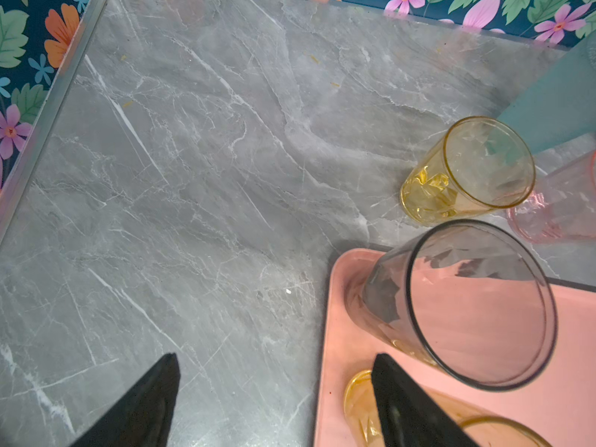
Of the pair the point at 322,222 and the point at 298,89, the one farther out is the point at 298,89.
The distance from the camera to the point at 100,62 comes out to 30.6 cm.
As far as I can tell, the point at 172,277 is 25.3 cm from the camera.
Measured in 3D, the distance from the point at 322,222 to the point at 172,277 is 17.3 cm.
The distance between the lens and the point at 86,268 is 24.3 cm.
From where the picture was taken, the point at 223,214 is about 27.9 cm away.
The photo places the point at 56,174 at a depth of 26.2 cm.
